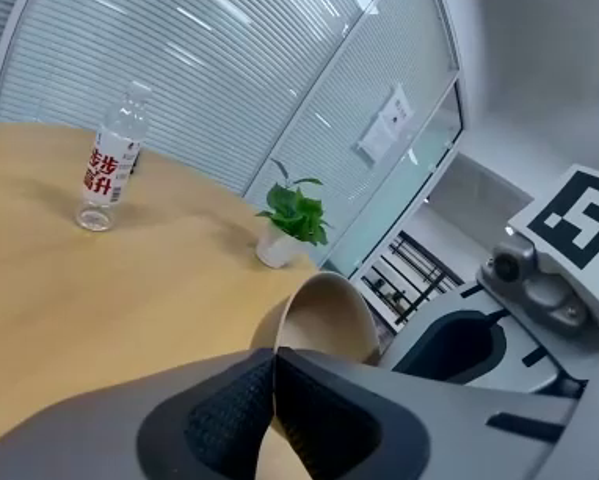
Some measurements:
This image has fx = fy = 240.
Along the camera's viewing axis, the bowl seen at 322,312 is 16.1 centimeters out.
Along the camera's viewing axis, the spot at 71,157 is 36.9 centimeters out.
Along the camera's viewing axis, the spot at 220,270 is 41.7 centimeters out.
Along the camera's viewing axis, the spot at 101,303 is 21.5 centimeters out.
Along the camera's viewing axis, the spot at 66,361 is 14.5 centimeters out.
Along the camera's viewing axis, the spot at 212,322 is 31.0 centimeters out.
